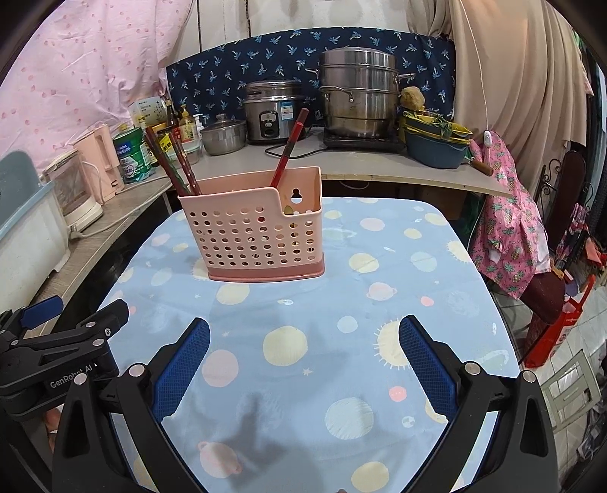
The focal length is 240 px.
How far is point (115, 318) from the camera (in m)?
0.111
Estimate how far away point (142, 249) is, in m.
0.436
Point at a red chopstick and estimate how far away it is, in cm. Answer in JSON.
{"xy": [304, 112], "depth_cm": 21.3}
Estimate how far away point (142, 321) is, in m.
0.291
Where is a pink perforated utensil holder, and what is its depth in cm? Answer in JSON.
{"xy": [247, 240], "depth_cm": 30.2}
